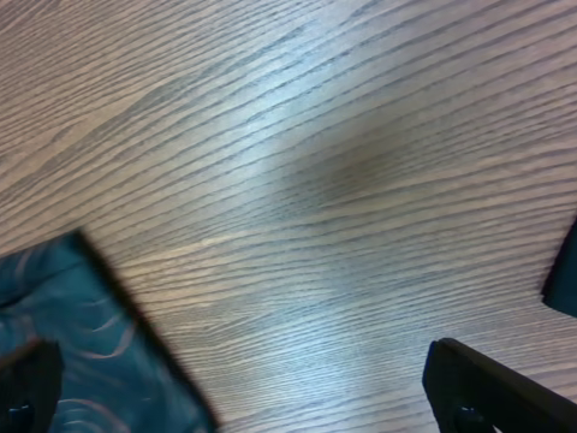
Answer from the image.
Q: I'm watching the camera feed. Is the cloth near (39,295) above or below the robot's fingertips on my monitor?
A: The cloth near (39,295) appears above the robot's fingertips in the picture.
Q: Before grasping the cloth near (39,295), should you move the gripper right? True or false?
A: False.
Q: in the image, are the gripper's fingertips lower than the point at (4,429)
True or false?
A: False.
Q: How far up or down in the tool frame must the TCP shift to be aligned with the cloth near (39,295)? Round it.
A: For the arm to point straight at the cloth near (39,295), its up/down shift in the end effector's frame is 0.14m down.
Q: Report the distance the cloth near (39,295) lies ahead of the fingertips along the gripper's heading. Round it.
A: In the gripper's forward direction, the gap from the tips to the cloth near (39,295) measures 0.21m.
